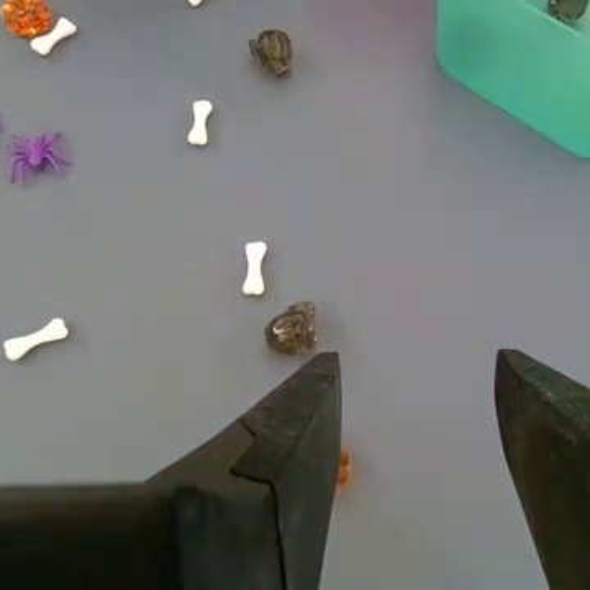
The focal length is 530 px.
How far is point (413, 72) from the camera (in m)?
0.285
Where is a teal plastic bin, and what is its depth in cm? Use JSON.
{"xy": [584, 79], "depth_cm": 22.6}
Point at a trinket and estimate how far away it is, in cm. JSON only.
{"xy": [292, 326], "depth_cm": 21.8}
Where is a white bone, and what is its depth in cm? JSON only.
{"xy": [51, 333], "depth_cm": 22.2}
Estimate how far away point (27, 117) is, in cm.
26.7
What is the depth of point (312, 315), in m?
0.224
